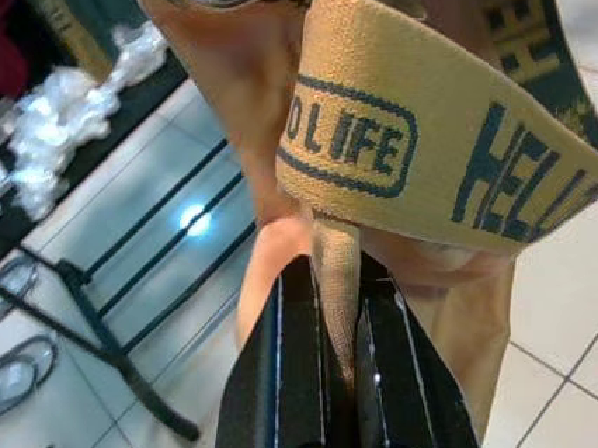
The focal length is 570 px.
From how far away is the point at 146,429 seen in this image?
991 mm

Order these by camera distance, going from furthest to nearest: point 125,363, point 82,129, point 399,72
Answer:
point 82,129
point 125,363
point 399,72

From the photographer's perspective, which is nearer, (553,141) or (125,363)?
(553,141)

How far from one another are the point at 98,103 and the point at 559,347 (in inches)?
45.02

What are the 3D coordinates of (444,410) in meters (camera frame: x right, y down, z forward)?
(0.017, 0.022, 0.069)

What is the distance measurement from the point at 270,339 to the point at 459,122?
0.041 meters

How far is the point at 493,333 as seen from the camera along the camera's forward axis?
6.03 inches

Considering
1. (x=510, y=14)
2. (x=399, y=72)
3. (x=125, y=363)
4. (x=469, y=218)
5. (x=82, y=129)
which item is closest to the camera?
(x=399, y=72)

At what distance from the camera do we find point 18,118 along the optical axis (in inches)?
57.14

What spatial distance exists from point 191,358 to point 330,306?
1.002m

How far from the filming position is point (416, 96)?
76mm

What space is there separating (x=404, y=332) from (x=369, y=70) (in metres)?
0.035

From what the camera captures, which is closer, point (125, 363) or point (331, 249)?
point (331, 249)

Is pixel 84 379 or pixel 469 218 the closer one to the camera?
pixel 469 218

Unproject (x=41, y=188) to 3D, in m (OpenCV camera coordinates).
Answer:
(-0.607, -0.083, 1.322)

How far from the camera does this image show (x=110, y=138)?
1379mm

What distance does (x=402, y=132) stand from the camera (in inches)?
3.07

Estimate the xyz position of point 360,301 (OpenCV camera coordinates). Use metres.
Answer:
(0.009, 0.011, 0.082)

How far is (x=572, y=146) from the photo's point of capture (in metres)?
0.111

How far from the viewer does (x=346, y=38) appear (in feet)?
0.235

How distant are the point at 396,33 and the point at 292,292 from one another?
3.8cm

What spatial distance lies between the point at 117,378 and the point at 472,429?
1084 millimetres

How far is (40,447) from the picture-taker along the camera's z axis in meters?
1.037
